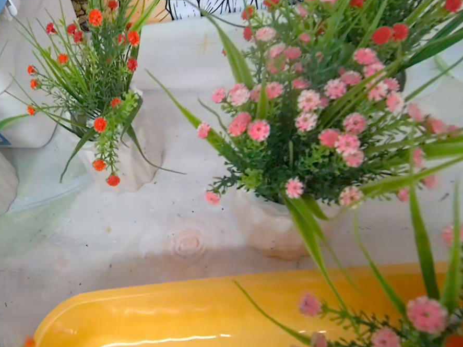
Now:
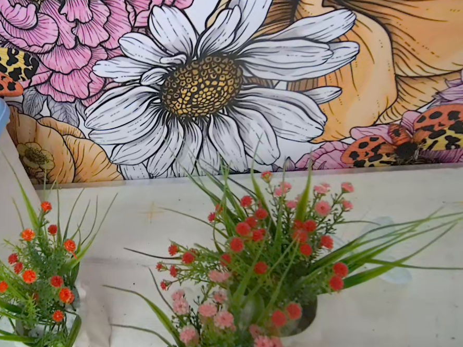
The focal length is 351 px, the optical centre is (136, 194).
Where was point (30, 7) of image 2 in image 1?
out of view
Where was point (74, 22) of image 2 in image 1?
out of view
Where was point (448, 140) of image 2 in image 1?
out of view
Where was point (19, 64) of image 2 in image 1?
out of view
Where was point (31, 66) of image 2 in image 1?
out of view
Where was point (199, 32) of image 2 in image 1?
out of view
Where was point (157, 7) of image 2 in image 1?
out of view
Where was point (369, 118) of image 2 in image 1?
out of view
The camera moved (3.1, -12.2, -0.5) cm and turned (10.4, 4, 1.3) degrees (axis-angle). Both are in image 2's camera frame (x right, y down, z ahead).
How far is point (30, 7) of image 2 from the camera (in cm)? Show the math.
In image 1: out of view, so can't triangulate
Estimated depth: about 38.8 cm
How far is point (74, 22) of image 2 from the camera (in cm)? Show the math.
In image 1: out of view, so can't triangulate
Estimated depth: about 39.4 cm
